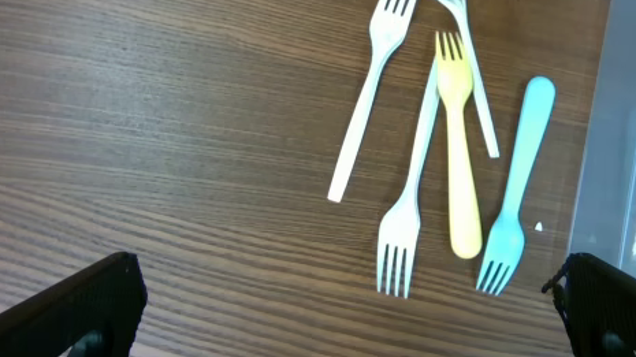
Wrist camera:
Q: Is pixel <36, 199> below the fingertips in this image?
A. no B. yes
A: A.
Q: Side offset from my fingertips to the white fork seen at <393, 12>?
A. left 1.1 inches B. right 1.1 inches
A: B.
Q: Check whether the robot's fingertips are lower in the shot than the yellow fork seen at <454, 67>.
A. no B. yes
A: B.
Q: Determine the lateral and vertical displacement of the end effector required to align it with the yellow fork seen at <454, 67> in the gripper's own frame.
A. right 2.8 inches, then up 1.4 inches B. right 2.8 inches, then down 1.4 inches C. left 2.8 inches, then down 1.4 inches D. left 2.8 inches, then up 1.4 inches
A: B.
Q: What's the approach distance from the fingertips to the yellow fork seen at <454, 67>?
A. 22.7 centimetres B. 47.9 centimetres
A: A.
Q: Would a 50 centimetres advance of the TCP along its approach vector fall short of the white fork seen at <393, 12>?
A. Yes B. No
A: B.
